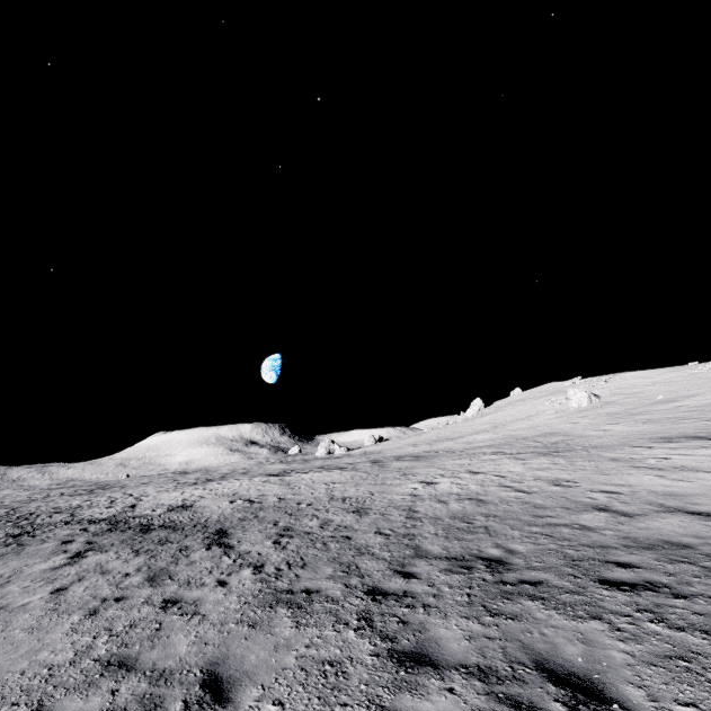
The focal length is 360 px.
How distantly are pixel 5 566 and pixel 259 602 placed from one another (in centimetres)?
1045

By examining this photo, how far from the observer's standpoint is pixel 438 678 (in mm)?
4193

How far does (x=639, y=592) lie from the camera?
19.1ft

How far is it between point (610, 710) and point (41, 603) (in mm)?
10381

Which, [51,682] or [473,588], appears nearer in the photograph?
[51,682]

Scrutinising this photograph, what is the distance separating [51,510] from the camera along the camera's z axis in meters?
26.2

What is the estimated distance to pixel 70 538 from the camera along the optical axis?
15026 mm

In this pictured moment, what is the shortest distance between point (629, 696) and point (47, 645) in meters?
8.19

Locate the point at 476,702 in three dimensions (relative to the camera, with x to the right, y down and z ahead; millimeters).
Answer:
(1256, 3634, 3772)

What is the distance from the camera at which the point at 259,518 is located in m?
15.2

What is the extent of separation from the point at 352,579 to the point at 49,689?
484cm

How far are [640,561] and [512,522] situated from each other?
3942mm

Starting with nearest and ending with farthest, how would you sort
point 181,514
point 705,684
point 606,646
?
1. point 705,684
2. point 606,646
3. point 181,514

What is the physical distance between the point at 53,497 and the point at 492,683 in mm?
51874

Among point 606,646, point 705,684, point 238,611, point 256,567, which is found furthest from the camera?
point 256,567

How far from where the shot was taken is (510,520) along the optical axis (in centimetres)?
1101

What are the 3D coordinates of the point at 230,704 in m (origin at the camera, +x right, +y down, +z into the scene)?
(-1.41, 3.96, 4.07)

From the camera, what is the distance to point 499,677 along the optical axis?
4.12 meters

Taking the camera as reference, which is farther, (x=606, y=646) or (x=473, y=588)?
(x=473, y=588)

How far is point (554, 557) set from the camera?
7675mm

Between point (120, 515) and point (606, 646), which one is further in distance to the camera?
point (120, 515)

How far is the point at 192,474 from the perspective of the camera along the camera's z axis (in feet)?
187

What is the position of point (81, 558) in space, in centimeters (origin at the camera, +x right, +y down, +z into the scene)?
(-868, 647, 1139)
